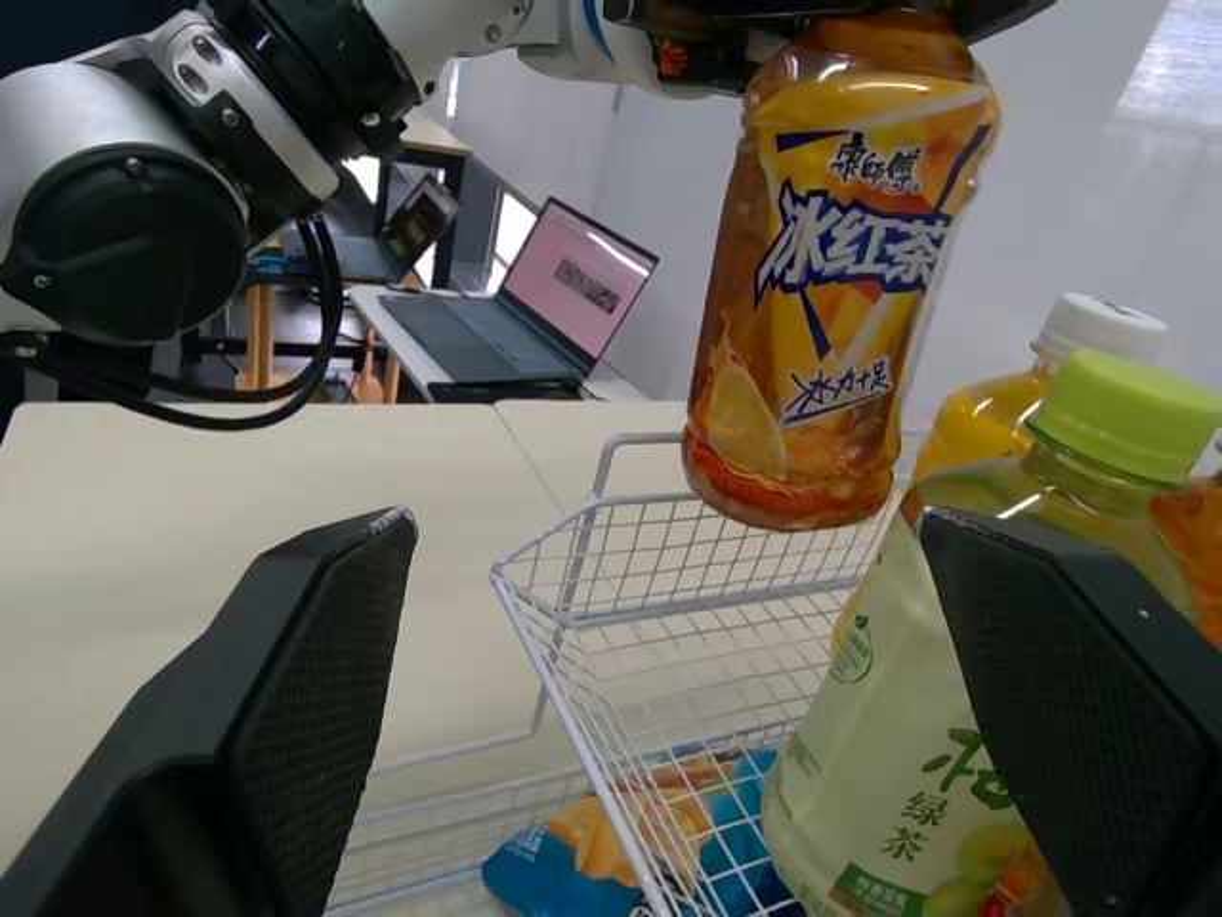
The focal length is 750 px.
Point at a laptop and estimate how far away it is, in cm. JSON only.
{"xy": [575, 281], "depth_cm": 123.9}
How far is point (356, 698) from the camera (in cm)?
7.9
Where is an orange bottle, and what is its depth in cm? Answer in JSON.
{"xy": [871, 115], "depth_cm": 15.4}
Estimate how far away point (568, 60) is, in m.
0.255
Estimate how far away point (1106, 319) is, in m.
0.211
